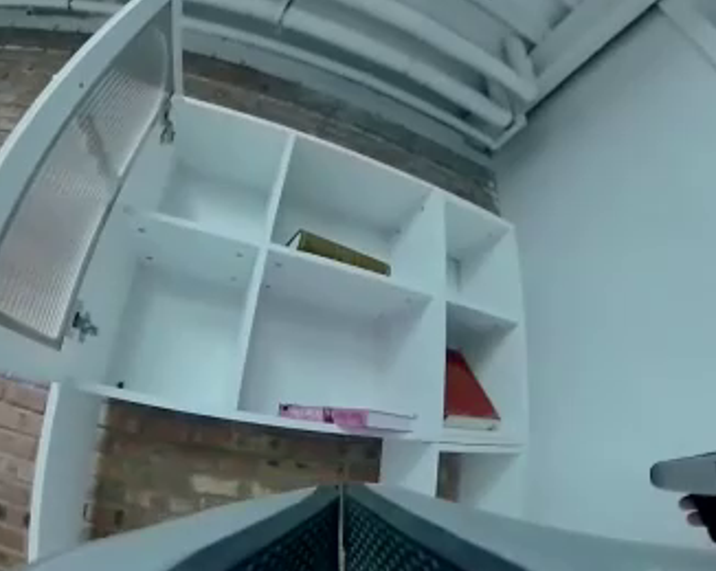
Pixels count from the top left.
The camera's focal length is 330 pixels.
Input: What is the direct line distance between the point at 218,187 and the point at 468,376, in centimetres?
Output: 86.9 cm
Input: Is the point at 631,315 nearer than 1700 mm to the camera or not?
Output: yes
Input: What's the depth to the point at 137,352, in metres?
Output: 0.650 m
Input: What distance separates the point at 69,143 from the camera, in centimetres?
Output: 31.6 cm
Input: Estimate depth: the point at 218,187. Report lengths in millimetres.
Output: 874 mm
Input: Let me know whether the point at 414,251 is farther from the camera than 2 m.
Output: no
